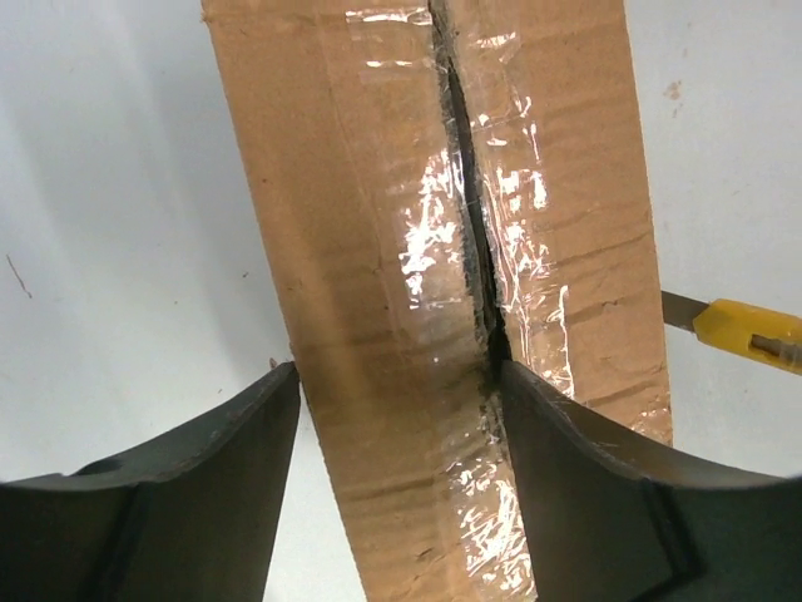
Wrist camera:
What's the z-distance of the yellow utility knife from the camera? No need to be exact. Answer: ~0.15 m
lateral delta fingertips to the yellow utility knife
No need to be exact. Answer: 0.11 m to the right
